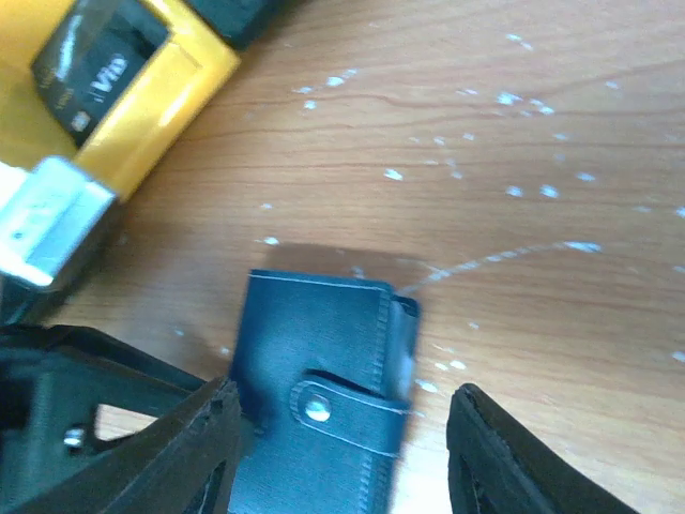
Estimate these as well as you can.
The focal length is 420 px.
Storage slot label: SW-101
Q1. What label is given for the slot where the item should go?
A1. The item should go in the slot labelled SW-101.

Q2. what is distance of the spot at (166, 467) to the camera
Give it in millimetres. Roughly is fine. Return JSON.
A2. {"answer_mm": 61}

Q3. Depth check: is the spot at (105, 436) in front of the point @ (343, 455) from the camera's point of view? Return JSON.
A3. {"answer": false}

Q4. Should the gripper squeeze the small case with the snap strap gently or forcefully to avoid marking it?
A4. Gently

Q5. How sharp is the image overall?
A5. Slightly soft and blurry

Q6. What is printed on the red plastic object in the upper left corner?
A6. The plastic object in the upper left corner is yellow, not red, and the lettering on its dark panel looks like "Vib".

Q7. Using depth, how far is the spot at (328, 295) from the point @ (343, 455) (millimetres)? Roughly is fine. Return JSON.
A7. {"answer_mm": 63}

